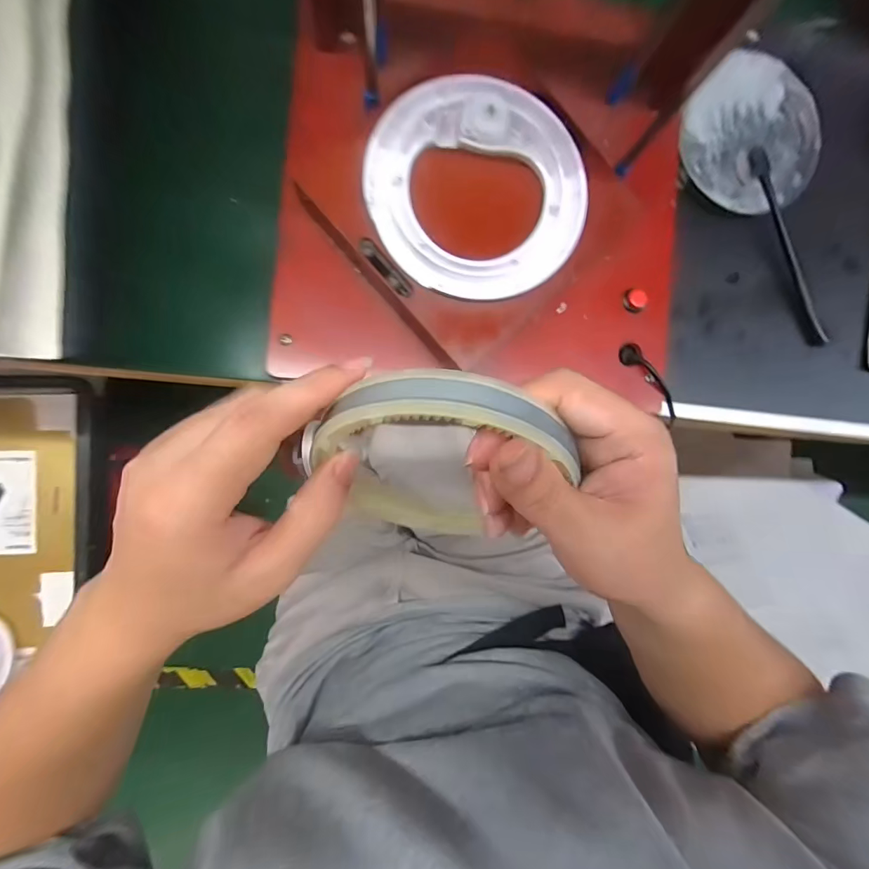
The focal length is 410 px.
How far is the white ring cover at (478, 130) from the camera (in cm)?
25.0
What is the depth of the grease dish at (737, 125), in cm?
34.6
